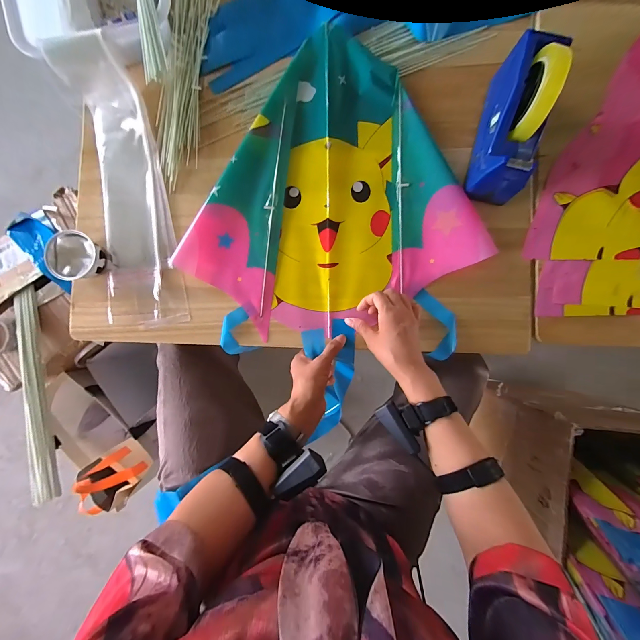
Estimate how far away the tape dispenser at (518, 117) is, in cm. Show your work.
Endpoints: (547, 32), (485, 202)
Real size ≈ 26.4 cm
Apparent size = √((547 − 485)² + (202 − 32)²) = 181 px
Focal length ≈ 290 px
Depth = focal length × real size / apparent size = 290 × 26.4 / 181 = 42.3 cm
